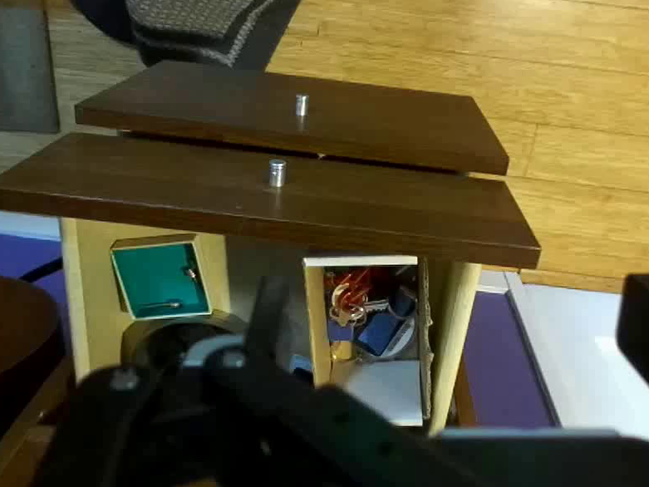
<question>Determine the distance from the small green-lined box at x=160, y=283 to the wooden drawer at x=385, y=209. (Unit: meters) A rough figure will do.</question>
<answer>0.2</answer>
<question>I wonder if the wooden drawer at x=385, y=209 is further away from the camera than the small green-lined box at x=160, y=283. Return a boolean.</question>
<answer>false</answer>
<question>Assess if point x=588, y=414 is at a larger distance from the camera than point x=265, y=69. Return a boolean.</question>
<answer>false</answer>
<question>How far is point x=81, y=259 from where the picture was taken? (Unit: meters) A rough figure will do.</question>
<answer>0.5</answer>
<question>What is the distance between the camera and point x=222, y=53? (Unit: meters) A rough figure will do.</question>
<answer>1.3</answer>
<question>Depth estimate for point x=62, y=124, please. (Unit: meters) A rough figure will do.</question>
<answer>1.5</answer>
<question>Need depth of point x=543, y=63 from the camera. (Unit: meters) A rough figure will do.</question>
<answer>1.4</answer>
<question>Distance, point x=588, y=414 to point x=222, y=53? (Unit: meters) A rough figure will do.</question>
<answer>1.1</answer>
